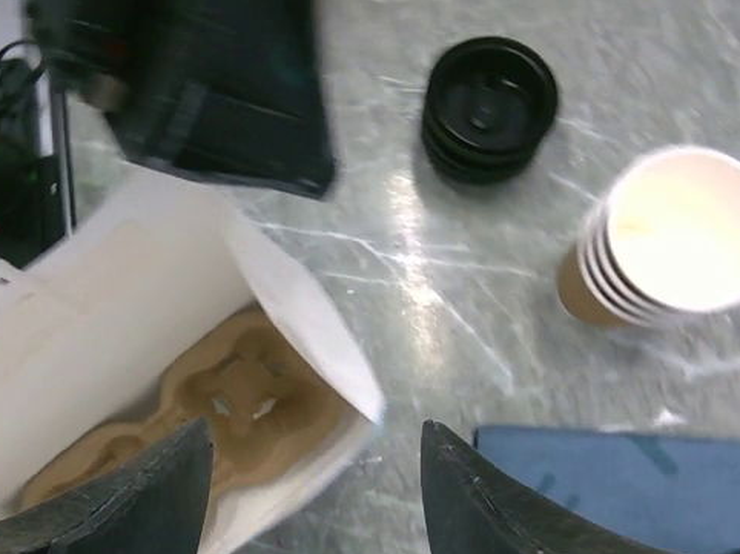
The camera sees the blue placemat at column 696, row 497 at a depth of 16.1 in.
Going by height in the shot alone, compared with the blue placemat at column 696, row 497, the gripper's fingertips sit higher.
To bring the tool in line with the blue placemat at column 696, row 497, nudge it right.
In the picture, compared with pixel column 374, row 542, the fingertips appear higher.
